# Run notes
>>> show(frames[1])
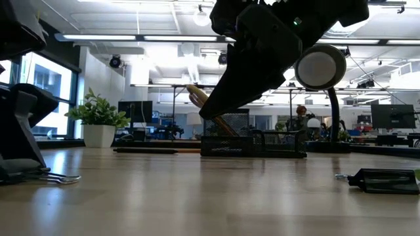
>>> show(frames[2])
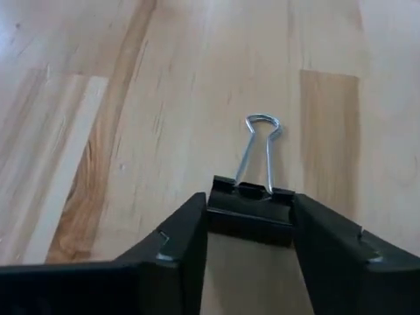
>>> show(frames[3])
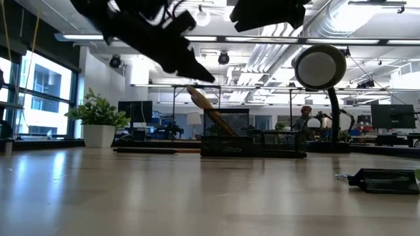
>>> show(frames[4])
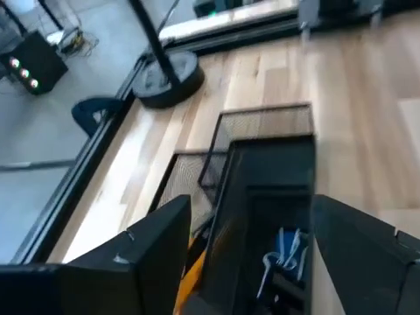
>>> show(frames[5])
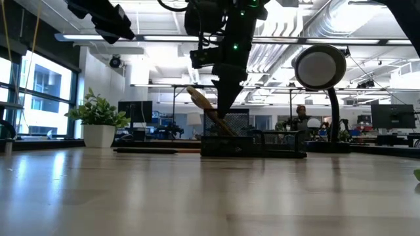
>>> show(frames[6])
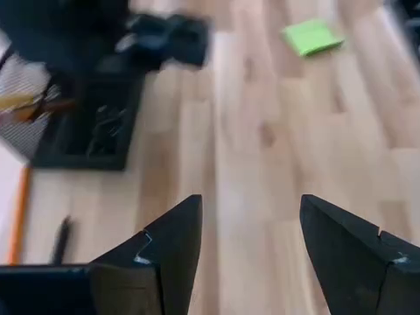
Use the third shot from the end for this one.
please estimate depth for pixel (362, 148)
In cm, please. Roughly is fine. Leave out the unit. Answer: 29
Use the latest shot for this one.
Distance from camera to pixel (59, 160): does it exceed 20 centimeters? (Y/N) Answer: Y
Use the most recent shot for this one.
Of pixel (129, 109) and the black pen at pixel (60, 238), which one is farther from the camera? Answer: pixel (129, 109)
